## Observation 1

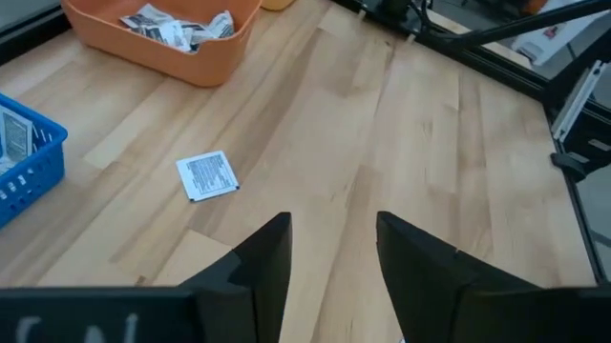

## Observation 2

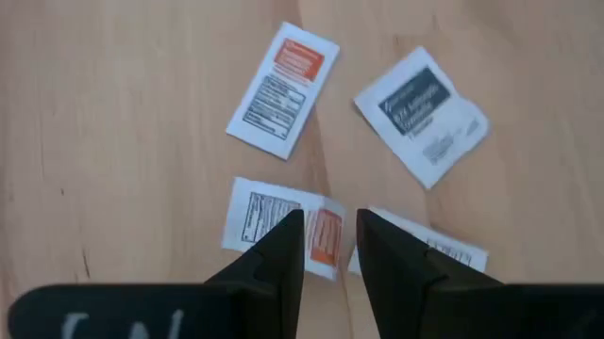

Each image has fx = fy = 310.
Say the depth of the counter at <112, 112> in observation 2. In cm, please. 13.6
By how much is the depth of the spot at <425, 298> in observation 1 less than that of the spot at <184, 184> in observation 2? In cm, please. 6.4
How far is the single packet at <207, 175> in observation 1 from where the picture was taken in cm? 30.9
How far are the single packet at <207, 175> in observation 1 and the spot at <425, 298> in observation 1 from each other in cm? 27.1
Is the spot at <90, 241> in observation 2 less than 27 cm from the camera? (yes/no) Yes.
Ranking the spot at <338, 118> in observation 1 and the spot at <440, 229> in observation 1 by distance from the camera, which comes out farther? spot at <338, 118> in observation 1
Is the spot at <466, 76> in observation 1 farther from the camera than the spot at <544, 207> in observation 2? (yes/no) Yes.
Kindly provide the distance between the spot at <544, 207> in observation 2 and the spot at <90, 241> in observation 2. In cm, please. 21.5
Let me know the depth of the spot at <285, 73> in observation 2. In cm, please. 14.8
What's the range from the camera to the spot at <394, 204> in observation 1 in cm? 36.1
